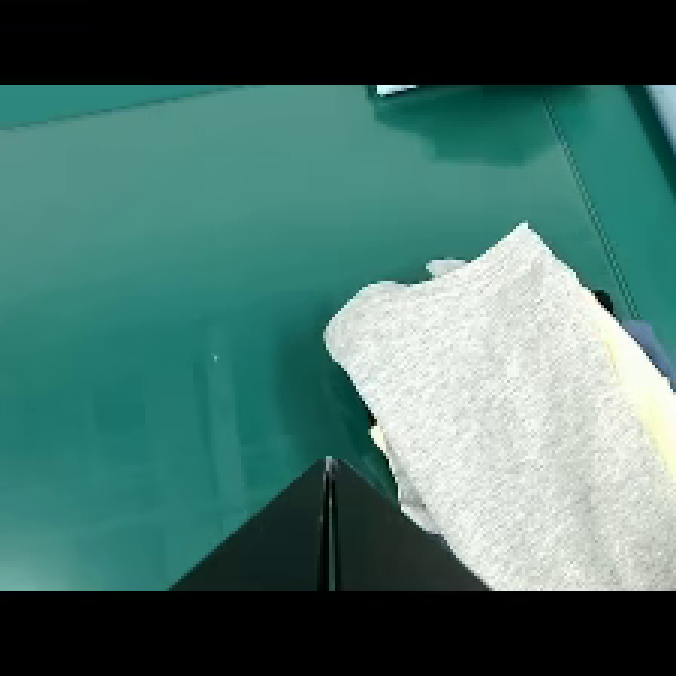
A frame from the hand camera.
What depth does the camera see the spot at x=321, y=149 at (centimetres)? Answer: 60.7 centimetres
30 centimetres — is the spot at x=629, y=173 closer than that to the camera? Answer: no
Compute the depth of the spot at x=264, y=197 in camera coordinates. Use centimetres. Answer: 59.5 centimetres
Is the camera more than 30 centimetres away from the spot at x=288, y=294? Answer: yes
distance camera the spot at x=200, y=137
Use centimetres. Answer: 60.8 centimetres
